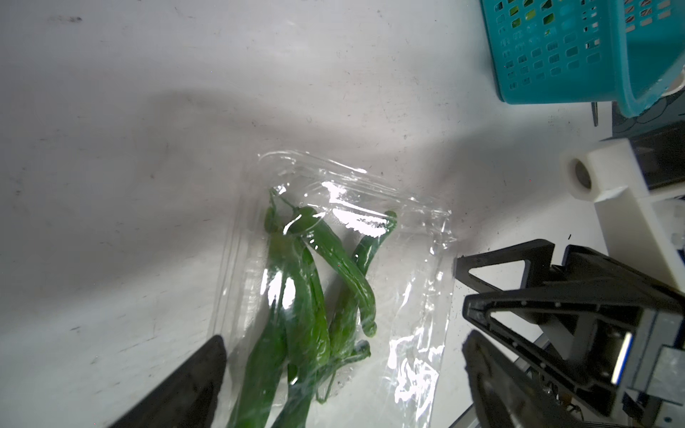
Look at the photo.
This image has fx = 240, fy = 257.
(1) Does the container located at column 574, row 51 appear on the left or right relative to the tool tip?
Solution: Right
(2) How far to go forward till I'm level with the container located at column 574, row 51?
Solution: ~6.9 in
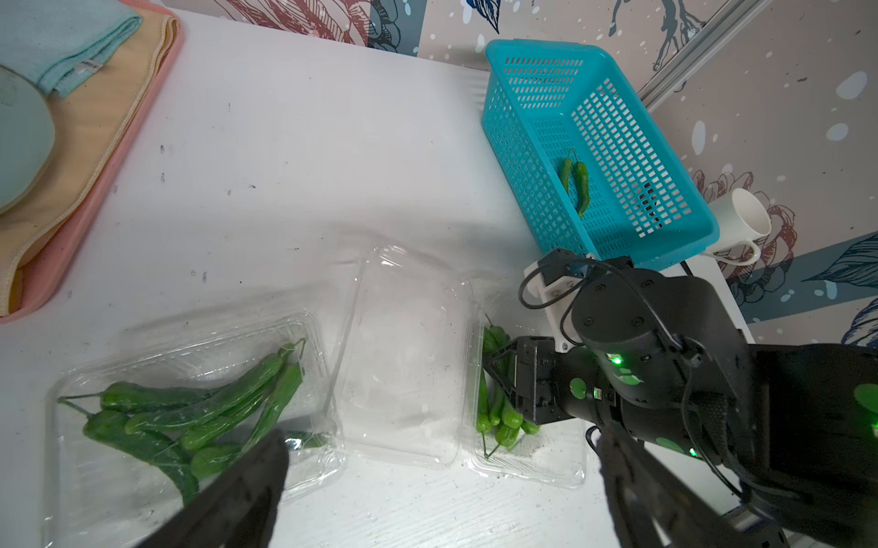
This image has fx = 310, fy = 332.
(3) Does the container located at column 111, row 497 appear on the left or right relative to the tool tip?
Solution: Left
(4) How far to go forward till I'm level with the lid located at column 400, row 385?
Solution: ~7.0 in
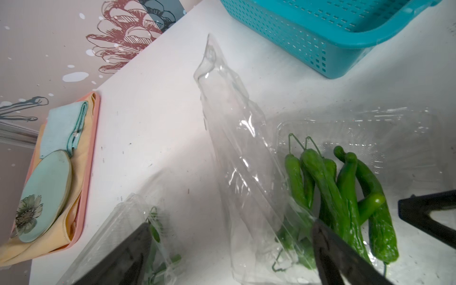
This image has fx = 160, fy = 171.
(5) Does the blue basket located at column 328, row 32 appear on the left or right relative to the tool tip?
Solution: Right
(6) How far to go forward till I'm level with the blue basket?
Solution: ~4.4 in
